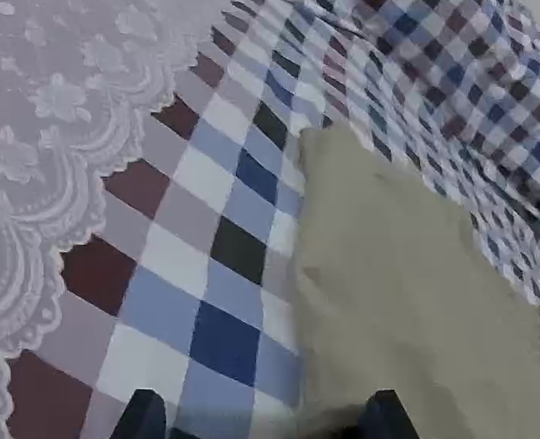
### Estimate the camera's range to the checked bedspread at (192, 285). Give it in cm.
16.3 cm.

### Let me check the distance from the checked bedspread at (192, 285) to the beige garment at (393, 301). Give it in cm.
Around 12.2 cm.

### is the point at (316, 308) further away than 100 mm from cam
Yep.

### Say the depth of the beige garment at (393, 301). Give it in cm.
Looks like 24.2 cm.

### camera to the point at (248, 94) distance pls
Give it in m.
The depth is 0.268 m.

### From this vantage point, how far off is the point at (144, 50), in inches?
Maybe 8.9 in.

